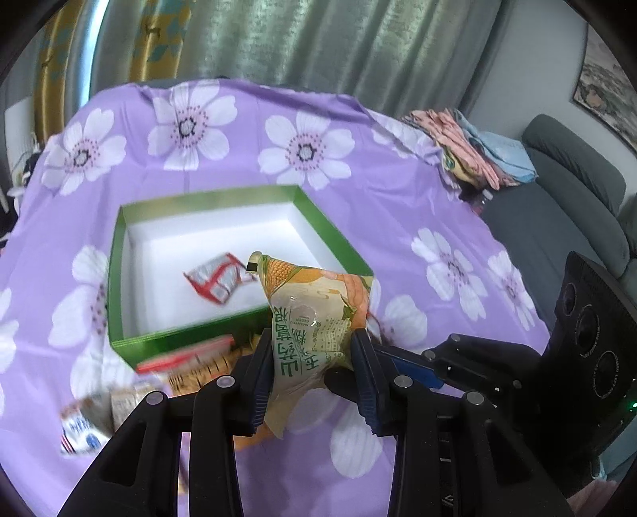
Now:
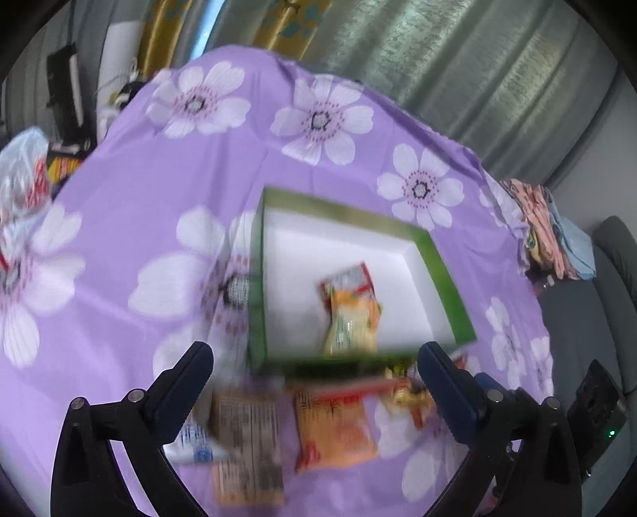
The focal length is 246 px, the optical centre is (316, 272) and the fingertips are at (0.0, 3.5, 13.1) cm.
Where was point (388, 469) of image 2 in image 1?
[303, 444]
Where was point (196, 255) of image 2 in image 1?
[88, 285]
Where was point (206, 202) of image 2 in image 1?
[90, 240]
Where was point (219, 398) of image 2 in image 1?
[111, 398]
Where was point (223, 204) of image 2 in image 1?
[106, 235]
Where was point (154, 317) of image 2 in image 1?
[66, 346]
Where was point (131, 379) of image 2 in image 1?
[59, 400]
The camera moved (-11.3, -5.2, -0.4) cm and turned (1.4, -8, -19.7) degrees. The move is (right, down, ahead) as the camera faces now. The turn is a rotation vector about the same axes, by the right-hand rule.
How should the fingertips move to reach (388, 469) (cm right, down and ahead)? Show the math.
Match in image 1: (303, 444)
Lens distortion: too large to triangulate
Depth by eye ~ 18.7 cm
Right of the camera ~ 7.6 cm
Down from the camera ~ 20.6 cm
From the fingertips = (right, down, depth) - fingertips = (7.6, 20.6, 18.7) - (0.0, 3.5, 13.1) = (7.6, 17.1, 5.6) cm
If I closed now, would that point be between the fingertips? no
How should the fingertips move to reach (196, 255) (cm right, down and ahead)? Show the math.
Match in image 1: (88, 285)
Lens distortion: too large to triangulate
Depth by eye ~ 24.5 cm
Right of the camera ~ -13.0 cm
Down from the camera ~ -1.8 cm
From the fingertips = (right, down, depth) - fingertips = (-13.0, -1.8, 24.5) - (0.0, 3.5, 13.1) = (-13.0, -5.3, 11.4) cm
If I closed now, would that point be between the fingertips? no
